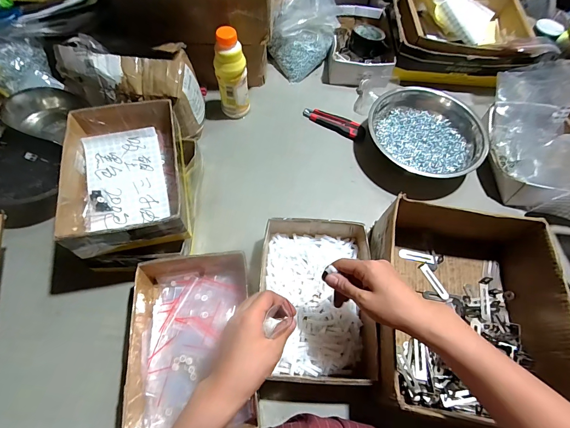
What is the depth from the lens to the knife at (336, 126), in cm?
73.2
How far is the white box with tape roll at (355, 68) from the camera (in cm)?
81.9
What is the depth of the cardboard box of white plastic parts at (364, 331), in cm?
51.0
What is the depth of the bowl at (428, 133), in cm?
67.6
